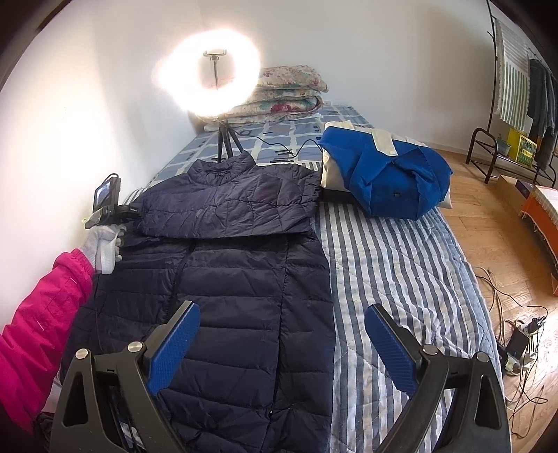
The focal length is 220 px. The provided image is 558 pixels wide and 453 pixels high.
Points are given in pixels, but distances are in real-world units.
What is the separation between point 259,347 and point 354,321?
5.59 inches

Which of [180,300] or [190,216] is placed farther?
[190,216]

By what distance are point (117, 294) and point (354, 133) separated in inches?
26.54

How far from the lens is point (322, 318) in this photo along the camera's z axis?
0.898ft

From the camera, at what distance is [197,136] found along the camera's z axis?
1142mm

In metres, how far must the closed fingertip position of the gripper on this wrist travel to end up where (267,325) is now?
0.167

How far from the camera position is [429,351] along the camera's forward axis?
0.063 m

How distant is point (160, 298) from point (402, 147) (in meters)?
0.646

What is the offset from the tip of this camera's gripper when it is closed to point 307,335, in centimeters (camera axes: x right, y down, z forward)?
(3.4, 8.8, 12.7)

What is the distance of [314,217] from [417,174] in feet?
0.836

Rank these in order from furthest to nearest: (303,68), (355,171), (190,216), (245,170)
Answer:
(303,68)
(245,170)
(190,216)
(355,171)

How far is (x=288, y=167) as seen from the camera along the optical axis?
1.892 ft

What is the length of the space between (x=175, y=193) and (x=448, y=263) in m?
0.708

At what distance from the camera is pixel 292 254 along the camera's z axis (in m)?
0.360

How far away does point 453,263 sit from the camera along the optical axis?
321 mm

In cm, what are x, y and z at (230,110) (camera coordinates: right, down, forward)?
(-28.7, -73.4, 103.5)

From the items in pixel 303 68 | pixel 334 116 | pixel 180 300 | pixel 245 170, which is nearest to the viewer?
pixel 180 300

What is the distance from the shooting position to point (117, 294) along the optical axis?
34.6 cm

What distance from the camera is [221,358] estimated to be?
24.2 cm

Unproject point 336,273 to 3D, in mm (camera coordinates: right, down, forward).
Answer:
(94, 57, 348)

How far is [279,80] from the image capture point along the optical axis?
2.959ft

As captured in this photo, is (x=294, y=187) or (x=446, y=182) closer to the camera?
(x=446, y=182)

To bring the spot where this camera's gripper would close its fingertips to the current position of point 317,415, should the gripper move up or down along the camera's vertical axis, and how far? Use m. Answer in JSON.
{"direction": "down", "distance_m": 0.160}

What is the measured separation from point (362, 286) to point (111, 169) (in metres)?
0.848

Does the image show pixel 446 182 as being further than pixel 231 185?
No

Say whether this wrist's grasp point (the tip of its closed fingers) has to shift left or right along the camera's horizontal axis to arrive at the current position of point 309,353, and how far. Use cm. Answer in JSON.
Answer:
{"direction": "right", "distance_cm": 3.5}

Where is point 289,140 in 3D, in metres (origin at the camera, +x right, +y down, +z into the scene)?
(0.040, -0.422, 0.847)
